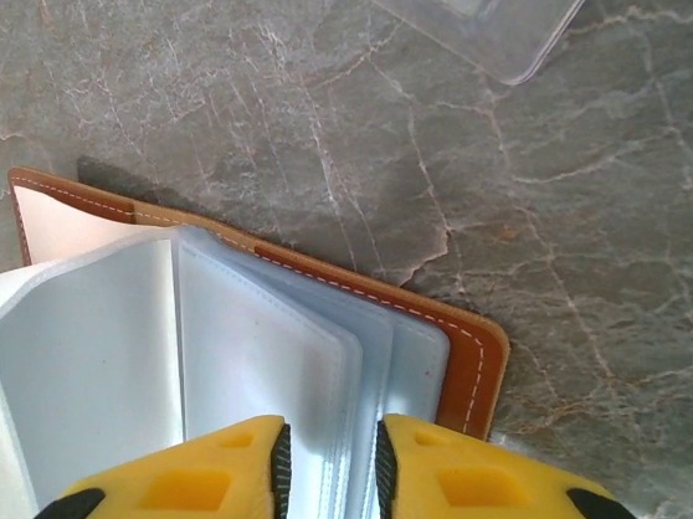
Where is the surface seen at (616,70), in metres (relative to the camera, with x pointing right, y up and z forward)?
(0.038, 0.027, 0.069)

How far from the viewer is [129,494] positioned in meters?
0.062

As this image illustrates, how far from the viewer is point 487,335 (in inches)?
3.49

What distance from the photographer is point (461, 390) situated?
9.2cm

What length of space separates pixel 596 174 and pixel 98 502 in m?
0.083

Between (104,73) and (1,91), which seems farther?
(1,91)

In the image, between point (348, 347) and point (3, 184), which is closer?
point (348, 347)

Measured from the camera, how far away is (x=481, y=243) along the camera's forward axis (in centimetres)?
8.7

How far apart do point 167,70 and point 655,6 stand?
10.1 centimetres

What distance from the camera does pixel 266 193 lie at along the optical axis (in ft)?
0.364

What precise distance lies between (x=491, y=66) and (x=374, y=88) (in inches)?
0.85

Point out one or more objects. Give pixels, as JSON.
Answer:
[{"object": "clear tray", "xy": [476, 9]}]

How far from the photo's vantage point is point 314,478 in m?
0.102

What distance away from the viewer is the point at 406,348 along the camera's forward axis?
0.298 feet

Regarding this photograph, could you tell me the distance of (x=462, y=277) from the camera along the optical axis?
9.1cm

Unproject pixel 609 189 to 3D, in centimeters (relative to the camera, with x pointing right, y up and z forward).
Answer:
(4.0, 1.1, 7.4)

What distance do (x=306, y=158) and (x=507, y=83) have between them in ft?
0.141

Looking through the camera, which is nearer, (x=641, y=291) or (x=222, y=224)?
(x=641, y=291)
